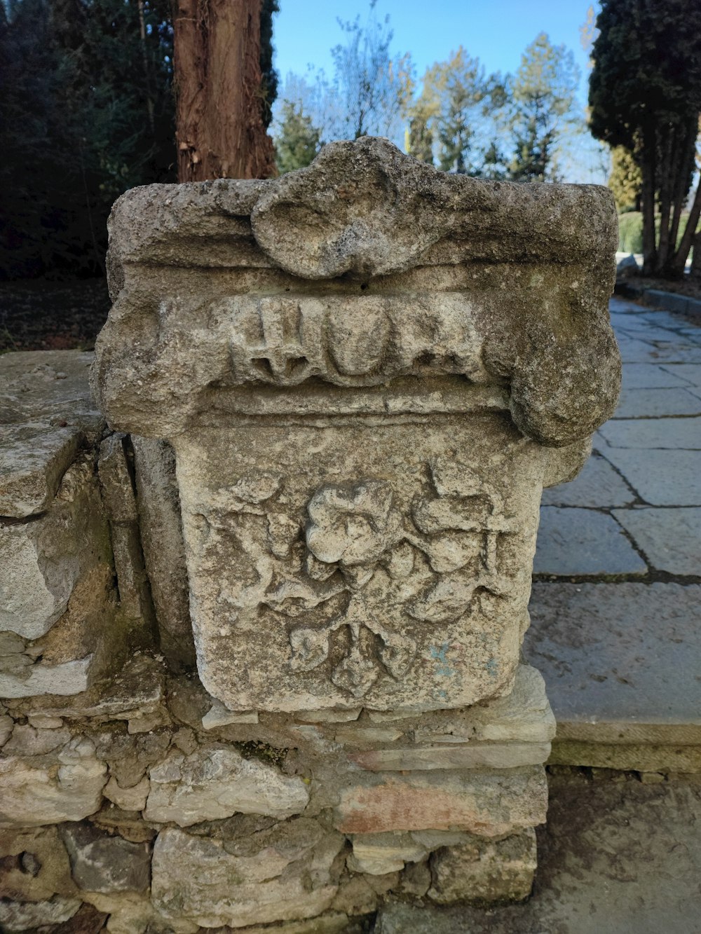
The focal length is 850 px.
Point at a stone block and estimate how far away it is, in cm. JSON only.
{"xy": [369, 414], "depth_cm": 77.9}
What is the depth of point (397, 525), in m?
0.820
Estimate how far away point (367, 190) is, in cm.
69.9
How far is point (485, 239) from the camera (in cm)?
73.0
